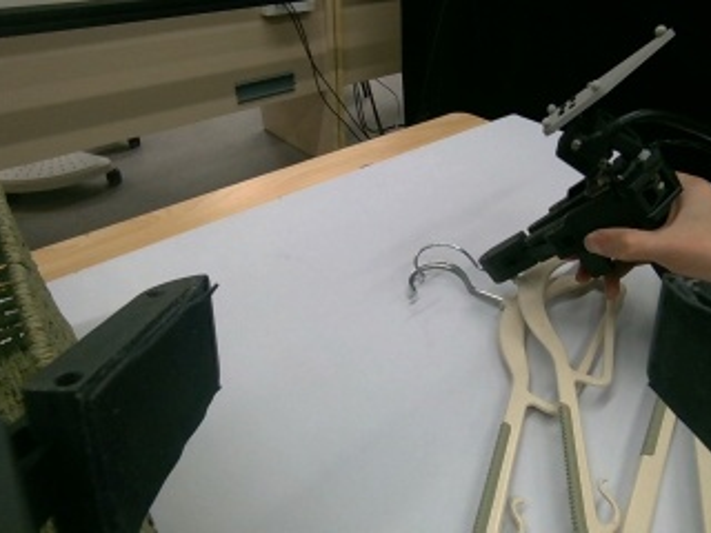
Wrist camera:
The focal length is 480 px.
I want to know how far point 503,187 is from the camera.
52.4 centimetres
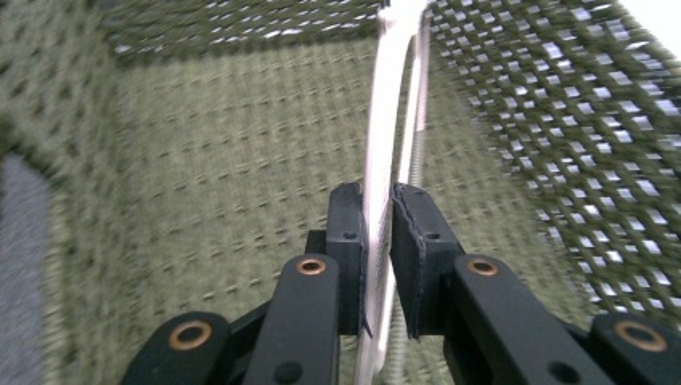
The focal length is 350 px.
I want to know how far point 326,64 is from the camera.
27.4 centimetres
